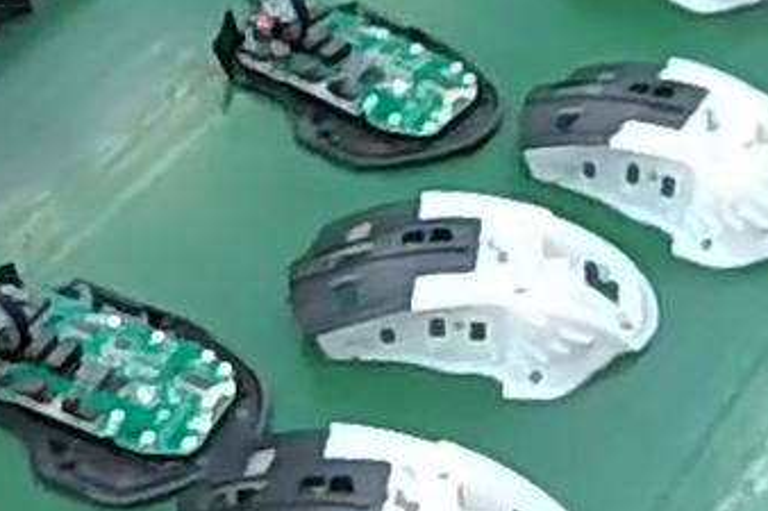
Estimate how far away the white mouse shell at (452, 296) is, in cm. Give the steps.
Opposite edges: (302, 253), (656, 332)
Physical span ≈ 11.9 cm
Span in the image = √((656 − 302)² + (332 − 253)²) = 363 px
Focal length ≈ 1610 px
Depth = focal length × physical span ÷ span in the image = 1610 × 11.9 ÷ 363 = 52.8 cm
